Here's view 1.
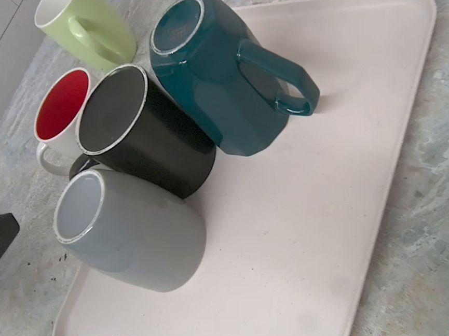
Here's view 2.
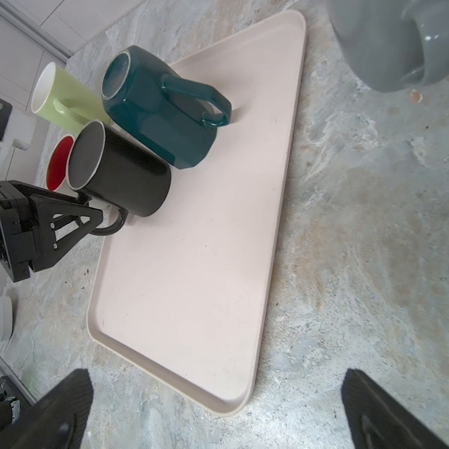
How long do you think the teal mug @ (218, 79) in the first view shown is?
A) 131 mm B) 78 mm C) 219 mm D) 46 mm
A) 131 mm

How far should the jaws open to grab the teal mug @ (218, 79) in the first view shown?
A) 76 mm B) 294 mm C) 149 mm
A) 76 mm

